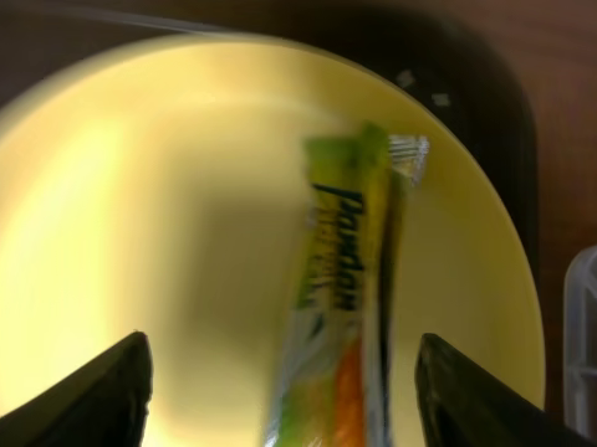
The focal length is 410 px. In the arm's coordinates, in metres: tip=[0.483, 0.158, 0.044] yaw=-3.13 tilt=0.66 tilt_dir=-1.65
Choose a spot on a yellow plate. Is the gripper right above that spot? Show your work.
Yellow plate: pixel (106, 219)
Spot straight below the gripper: (270, 355)
Error right in the picture ≈ -0.055 m
Error up in the picture ≈ 0.043 m
Picture right, in the arm's axes = (cos(yaw), sin(yaw)) = (cos(-3.13), sin(-3.13)) = (-1.000, -0.012)
Picture up, in the arm's axes = (-sin(yaw), cos(yaw)) = (0.012, -1.000)
Move = error right · picture right + error up · picture up = -0.055 · (-1.000, -0.012) + 0.043 · (0.012, -1.000) = (0.056, -0.042) m
Target = tip + move = (0.483, 0.158) + (0.056, -0.042) = (0.539, 0.116) m
Length of the move = √(0.056² + (-0.042)²) = 0.070 m
Lined up (within 0.02 m)? 0.070 ≥ 0.02, so no
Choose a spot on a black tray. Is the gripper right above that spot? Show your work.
Black tray: pixel (4, 41)
Spot straight below the gripper: (270, 355)
Error right in the picture ≈ -0.097 m
Error up in the picture ≈ 0.106 m
Picture right, in the arm's axes = (cos(yaw), sin(yaw)) = (cos(-3.13), sin(-3.13)) = (-1.000, -0.012)
Picture up, in the arm's axes = (-sin(yaw), cos(yaw)) = (0.012, -1.000)
Move = error right · picture right + error up · picture up = -0.097 · (-1.000, -0.012) + 0.106 · (0.012, -1.000) = (0.098, -0.105) m
Target = tip + move = (0.483, 0.158) + (0.098, -0.105) = (0.581, 0.053) m
Length of the move = √(0.098² + (-0.105)²) = 0.144 m
Lined up (within 0.02 m)? 0.144 ≥ 0.02, so no
